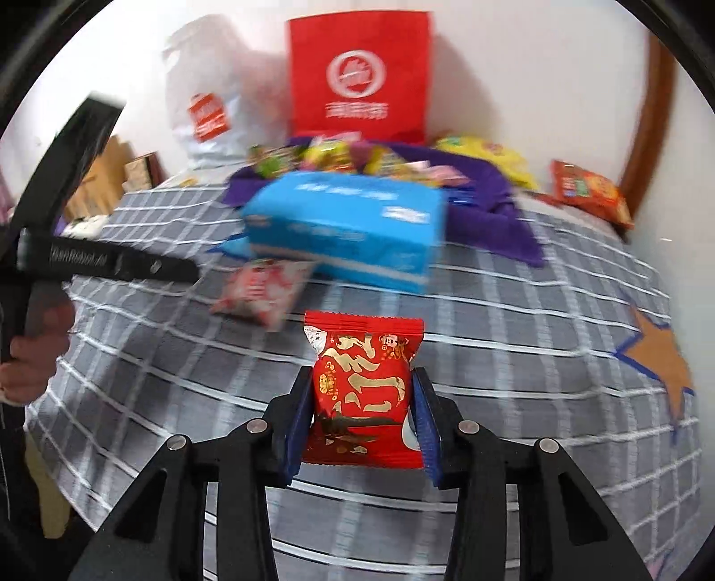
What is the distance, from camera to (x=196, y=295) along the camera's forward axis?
21.2 cm

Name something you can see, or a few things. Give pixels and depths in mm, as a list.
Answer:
- red paper bag (357,76): 317 mm
- small red snack packet (363,379): 102 mm
- white bag (210,98): 326 mm

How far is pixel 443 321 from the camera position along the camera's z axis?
19.8 centimetres

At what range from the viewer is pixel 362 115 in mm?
369

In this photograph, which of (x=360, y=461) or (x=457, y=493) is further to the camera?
(x=457, y=493)

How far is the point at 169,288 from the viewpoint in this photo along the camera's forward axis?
0.719 ft

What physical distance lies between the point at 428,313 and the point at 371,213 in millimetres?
84

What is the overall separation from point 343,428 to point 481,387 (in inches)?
4.33

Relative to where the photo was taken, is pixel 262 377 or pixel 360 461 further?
pixel 262 377

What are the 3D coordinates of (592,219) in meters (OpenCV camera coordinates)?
(0.410, -0.152, 0.348)

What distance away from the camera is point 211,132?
0.379m

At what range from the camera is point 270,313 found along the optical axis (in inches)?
7.24

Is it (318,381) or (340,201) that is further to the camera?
(340,201)

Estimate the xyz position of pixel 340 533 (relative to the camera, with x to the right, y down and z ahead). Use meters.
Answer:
(-0.012, 0.120, 0.107)

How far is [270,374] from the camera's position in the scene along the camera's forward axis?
0.165 metres

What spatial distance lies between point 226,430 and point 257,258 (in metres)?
0.152

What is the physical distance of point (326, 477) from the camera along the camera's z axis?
12.6 centimetres

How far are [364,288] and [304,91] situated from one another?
38.0 cm
